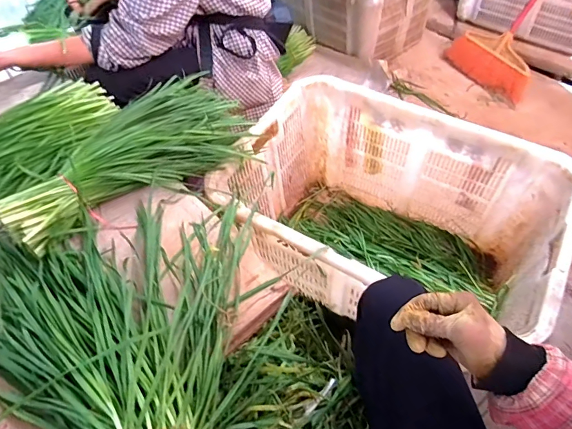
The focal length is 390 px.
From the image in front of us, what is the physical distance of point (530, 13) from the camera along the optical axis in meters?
1.43

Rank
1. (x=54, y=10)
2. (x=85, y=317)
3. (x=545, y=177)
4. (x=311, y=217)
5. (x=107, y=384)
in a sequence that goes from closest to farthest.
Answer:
1. (x=107, y=384)
2. (x=85, y=317)
3. (x=545, y=177)
4. (x=311, y=217)
5. (x=54, y=10)

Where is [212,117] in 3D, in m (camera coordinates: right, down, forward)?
(-0.146, -0.192, 0.788)

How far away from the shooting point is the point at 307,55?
64.03 inches

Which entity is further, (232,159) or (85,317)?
(232,159)

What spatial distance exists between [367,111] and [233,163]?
14.30 inches

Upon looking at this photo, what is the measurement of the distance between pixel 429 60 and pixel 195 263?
1399mm

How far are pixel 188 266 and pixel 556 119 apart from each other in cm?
136.1

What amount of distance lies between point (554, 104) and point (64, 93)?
1.50m

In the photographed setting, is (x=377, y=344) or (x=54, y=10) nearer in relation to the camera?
(x=377, y=344)

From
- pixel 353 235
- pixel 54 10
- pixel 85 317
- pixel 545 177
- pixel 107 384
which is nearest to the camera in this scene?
pixel 107 384

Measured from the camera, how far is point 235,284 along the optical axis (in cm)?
60.7

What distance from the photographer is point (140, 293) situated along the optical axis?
58.6 cm

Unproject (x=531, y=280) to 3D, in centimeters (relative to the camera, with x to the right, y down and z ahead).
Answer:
(46.3, 12.5, 72.6)

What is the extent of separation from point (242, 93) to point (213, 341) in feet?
2.24

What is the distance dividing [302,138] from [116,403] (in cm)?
78.0

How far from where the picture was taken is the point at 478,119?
1.39m

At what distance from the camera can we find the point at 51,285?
0.60 meters

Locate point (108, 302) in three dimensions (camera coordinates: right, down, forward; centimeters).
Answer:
(-25.0, 12.5, 55.6)

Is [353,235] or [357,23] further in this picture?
[357,23]

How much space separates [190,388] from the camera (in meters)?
0.51

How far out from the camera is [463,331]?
15.12 inches

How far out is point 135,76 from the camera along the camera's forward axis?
88.5 centimetres
